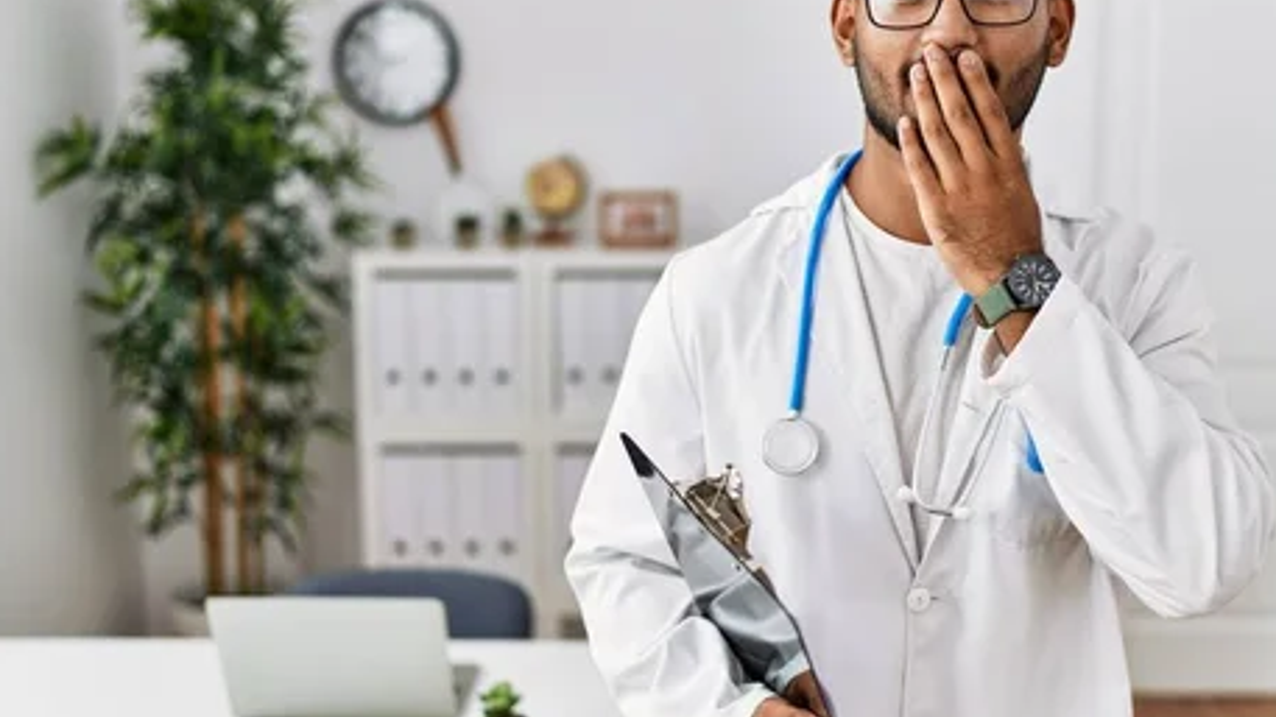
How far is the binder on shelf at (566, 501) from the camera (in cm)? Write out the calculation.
Edges: (589, 444), (560, 553)
Physical span ≈ 30.0 cm
Span in the image = √((589 - 560)² + (553 - 444)²) = 113 px
Focal length ≈ 1470 px
Depth = focal length · physical span / span in the image = 1470 · 30.0 / 113 = 390.3 cm
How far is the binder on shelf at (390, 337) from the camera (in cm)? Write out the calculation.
Edges: (395, 279), (391, 415)
Physical span ≈ 35.3 cm
Span in the image = √((395 - 391)² + (415 - 279)²) = 136 px
Depth = focal length · physical span / span in the image = 1470 · 35.3 / 136 = 381.6 cm
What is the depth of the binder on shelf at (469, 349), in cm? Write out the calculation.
Edges: (471, 281), (469, 417)
Physical span ≈ 35.5 cm
Span in the image = √((471 - 469)² + (417 - 281)²) = 136 px
Depth = focal length · physical span / span in the image = 1470 · 35.5 / 136 = 383.7 cm
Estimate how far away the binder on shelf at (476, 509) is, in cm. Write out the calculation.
Edges: (467, 455), (478, 562)
Physical span ≈ 28.3 cm
Span in the image = √((478 - 467)² + (562 - 455)²) = 108 px
Depth = focal length · physical span / span in the image = 1470 · 28.3 / 108 = 385.2 cm
